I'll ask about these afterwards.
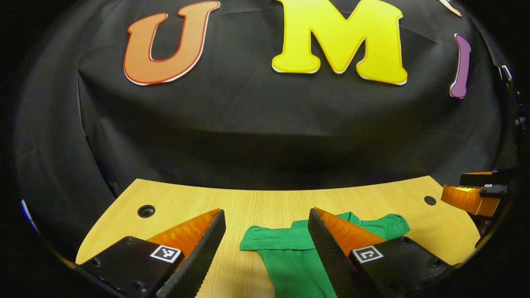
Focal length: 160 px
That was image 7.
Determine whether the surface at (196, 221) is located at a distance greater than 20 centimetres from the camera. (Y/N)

N

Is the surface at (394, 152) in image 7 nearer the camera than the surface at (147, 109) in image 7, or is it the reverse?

The surface at (147, 109) in image 7

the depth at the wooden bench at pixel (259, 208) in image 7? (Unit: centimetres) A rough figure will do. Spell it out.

Thirty-four centimetres

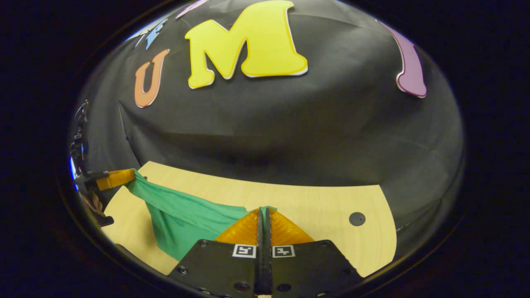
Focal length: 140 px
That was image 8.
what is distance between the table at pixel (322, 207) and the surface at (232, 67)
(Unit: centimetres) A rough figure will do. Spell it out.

Forty-two centimetres

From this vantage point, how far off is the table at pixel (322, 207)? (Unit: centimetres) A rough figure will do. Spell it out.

Twenty-nine centimetres

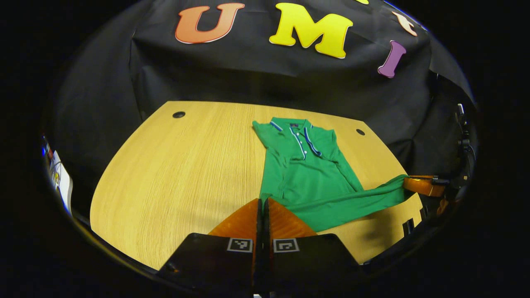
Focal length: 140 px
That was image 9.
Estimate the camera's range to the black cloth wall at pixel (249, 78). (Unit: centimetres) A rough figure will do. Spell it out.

Forty-two centimetres

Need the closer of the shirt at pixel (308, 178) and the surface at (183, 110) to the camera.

The shirt at pixel (308, 178)

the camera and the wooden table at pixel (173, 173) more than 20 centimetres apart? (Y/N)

Y

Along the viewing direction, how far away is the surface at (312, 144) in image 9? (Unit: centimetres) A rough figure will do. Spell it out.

Thirty-eight centimetres

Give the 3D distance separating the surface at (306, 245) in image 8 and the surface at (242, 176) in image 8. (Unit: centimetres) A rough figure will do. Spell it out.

Forty-one centimetres

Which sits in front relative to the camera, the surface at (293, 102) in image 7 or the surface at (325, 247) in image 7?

The surface at (325, 247) in image 7

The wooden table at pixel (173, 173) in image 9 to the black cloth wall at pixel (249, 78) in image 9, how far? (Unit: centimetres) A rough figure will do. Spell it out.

Forty-three centimetres

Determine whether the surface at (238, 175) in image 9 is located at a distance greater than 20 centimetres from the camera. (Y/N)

Y

